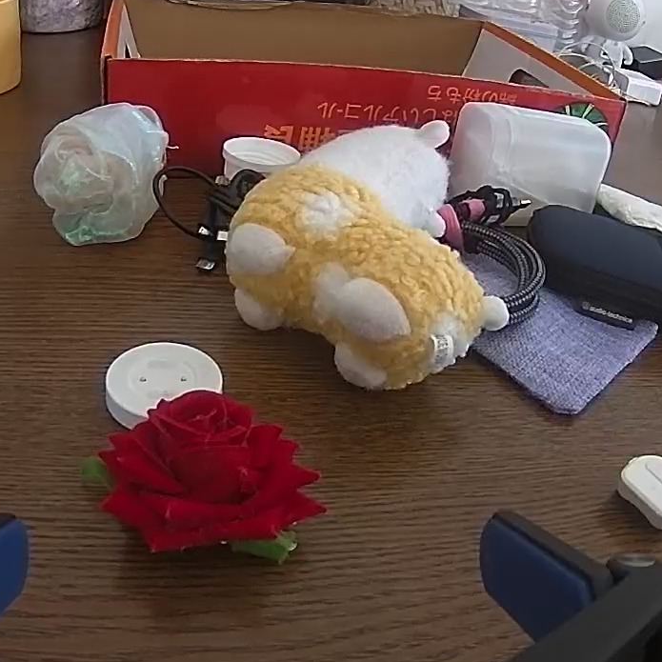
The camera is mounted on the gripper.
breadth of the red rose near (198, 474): 5 centimetres
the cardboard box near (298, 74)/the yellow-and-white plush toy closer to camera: The yellow-and-white plush toy
